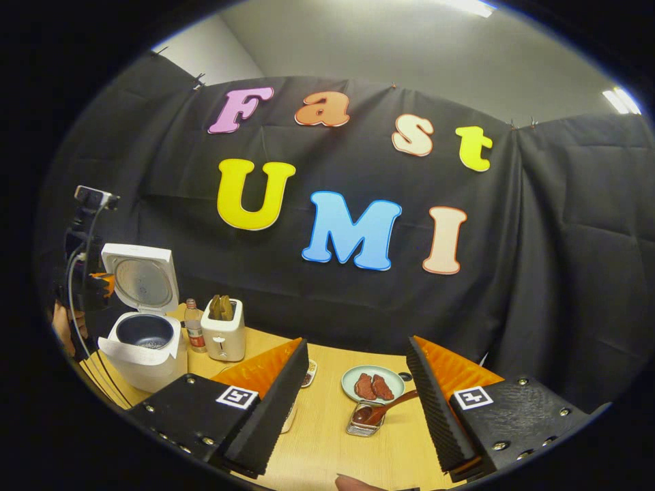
Q: Could you check which is nearer to the camera, the plate at (x=372, y=383) or the point at (x=501, y=117)? Tell me briefly.
A: The plate at (x=372, y=383), I think.
Q: does the point at (x=239, y=309) exceed 44 cm in distance from the camera
A: Yes.
Q: How far from the camera would you say the point at (x=370, y=229) is? Answer in a sentence.
A: I'd estimate 78.8 cm.
Q: What's the depth to the point at (x=395, y=243)? Tell me briefly.
A: Maybe 78.4 cm.
Q: What distance separates the point at (x=180, y=241) from the camera? Answer in a sentence.
A: The point at (x=180, y=241) sits about 80.3 cm away.
Q: The point at (x=239, y=309) to the plate at (x=372, y=383), how far? Tell me briefly.
A: Looks like 49.1 cm.
Q: Give the depth of the point at (x=458, y=123) relative to the camera. Tell me briefly.
A: About 75.1 cm from the camera.
Q: Can you tell how far the point at (x=221, y=123) is from the camera? Tell me briefly.
A: Roughly 74.4 cm.
